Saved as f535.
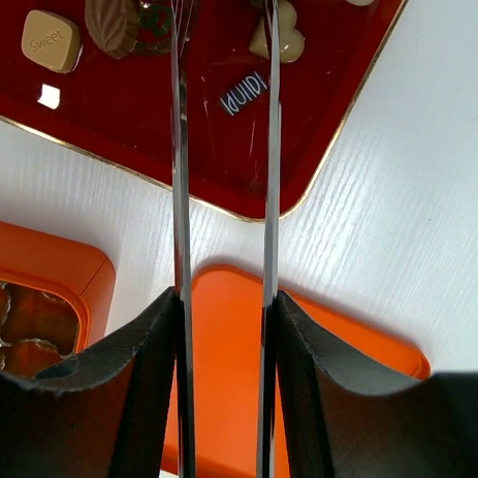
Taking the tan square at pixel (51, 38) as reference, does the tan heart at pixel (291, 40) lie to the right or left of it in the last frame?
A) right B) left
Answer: A
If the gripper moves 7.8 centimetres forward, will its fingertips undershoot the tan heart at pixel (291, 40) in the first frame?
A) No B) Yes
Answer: B
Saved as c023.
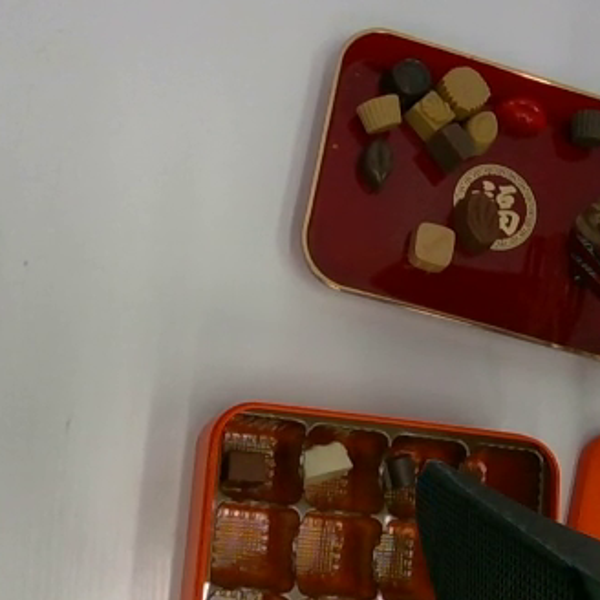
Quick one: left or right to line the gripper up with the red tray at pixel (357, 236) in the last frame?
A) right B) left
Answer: A
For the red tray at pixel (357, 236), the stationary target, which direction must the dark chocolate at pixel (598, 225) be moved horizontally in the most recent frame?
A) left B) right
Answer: A
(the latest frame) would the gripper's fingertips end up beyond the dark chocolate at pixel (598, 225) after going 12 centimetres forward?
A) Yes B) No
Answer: B
